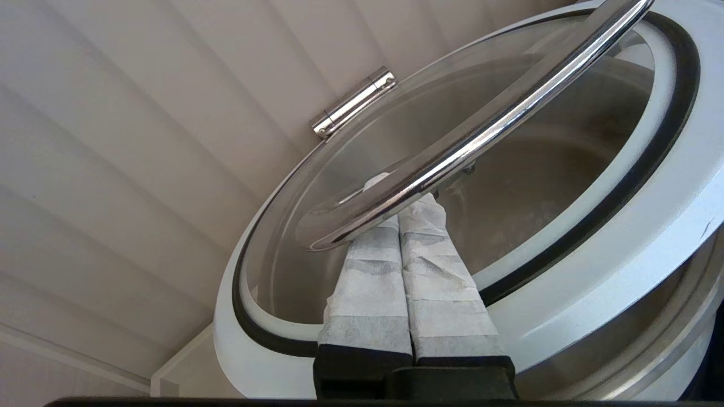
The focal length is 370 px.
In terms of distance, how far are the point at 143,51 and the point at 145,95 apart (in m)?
0.041

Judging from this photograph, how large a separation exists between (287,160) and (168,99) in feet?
0.463

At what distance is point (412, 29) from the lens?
1.454 ft

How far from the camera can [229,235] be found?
0.456 meters

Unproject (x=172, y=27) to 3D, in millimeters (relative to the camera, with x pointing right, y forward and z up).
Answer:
(-184, 351, 176)

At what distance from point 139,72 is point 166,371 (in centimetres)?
35.6

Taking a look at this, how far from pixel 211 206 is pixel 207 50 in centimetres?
17.1

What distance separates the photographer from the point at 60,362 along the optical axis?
1.373ft

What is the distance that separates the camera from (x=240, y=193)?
1.449 feet

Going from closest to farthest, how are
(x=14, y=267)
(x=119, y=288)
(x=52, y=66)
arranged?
(x=52, y=66) → (x=14, y=267) → (x=119, y=288)

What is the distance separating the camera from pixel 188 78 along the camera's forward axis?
0.374 m

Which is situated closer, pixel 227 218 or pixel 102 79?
pixel 102 79

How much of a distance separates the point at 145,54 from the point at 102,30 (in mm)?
36

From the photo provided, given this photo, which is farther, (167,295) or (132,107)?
(167,295)

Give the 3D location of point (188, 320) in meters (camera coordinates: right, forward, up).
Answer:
(-0.230, 0.480, -0.145)

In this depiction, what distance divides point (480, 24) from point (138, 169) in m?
0.444

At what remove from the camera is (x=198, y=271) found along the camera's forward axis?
459 millimetres

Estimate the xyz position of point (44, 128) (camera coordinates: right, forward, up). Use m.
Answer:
(-0.295, 0.337, 0.075)

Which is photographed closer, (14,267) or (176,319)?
(14,267)

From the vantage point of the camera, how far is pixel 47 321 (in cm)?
40.7

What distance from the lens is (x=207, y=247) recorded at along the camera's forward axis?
451mm

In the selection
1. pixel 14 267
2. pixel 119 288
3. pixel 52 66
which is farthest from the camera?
pixel 119 288

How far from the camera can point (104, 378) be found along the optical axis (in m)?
0.449
